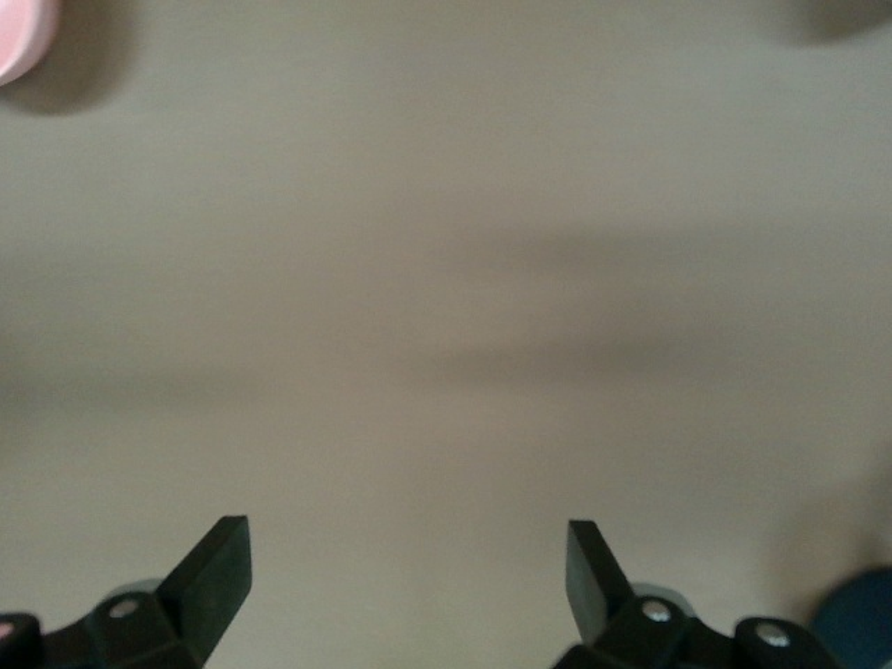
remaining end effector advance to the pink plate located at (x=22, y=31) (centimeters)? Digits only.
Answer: 18.8
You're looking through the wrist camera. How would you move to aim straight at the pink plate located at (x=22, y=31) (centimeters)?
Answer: left by 24.3 and up by 22.3
